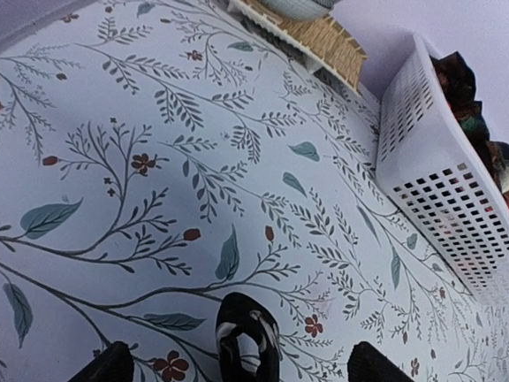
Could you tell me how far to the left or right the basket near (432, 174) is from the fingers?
For the basket near (432, 174): 15 cm right.
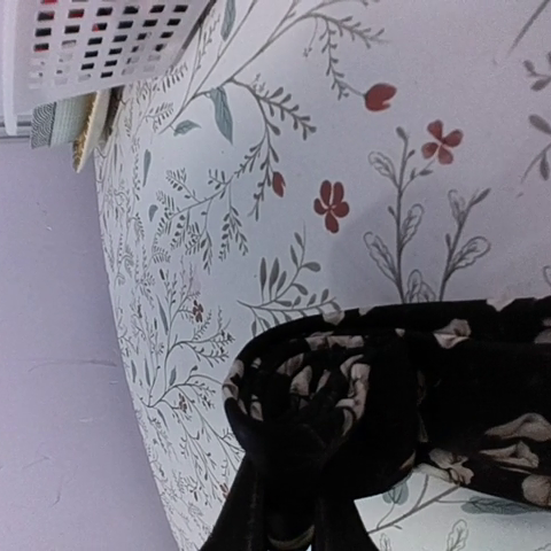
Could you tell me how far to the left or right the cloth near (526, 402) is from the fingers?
For the cloth near (526, 402): 5 cm right.
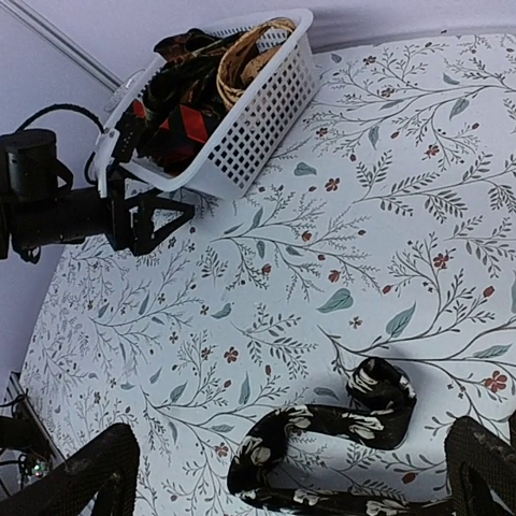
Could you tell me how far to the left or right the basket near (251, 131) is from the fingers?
For the basket near (251, 131): 4 cm left.
